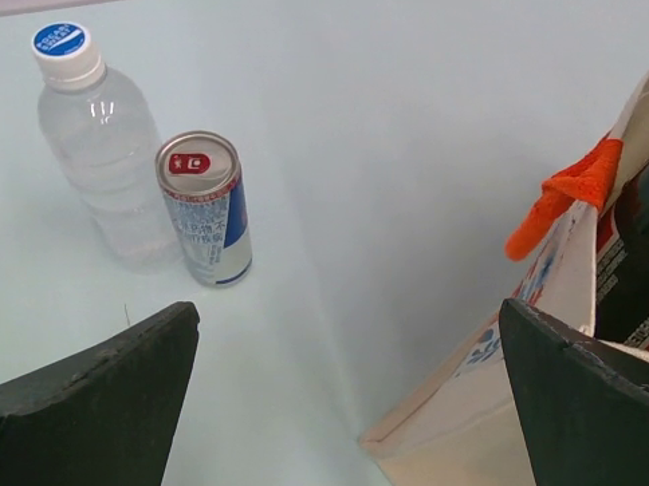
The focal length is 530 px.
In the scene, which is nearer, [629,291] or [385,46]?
[629,291]

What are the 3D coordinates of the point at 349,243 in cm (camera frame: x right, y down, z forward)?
(2.2, 0.0, 46.4)

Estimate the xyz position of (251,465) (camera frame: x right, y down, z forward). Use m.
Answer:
(-0.051, 0.157, 0.370)

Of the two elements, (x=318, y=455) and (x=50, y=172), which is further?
(x=50, y=172)

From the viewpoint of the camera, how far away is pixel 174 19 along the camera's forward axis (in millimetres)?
600

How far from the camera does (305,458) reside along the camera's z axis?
37.3 cm

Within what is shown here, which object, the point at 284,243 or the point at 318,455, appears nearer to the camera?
the point at 318,455

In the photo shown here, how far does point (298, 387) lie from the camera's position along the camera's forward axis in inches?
15.68

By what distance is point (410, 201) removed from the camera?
1.602 feet

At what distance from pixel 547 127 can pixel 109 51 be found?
0.47 metres

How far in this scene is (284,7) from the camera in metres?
0.62

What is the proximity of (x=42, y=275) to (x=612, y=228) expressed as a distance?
1.372 ft

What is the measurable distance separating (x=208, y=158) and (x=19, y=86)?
0.32 meters

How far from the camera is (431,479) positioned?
0.36 meters

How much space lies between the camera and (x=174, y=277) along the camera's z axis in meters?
0.44

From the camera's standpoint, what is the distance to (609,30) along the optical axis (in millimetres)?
635

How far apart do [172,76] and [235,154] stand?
26.5cm

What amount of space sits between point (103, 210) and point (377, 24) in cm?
40.4

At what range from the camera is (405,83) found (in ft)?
1.86

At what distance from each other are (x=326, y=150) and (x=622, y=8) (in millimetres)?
466

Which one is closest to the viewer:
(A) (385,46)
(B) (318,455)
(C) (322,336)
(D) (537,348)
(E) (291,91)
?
(D) (537,348)

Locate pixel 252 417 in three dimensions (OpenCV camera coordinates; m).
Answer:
(-0.052, 0.128, 0.386)

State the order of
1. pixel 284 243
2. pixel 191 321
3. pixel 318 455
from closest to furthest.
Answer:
pixel 191 321 → pixel 318 455 → pixel 284 243
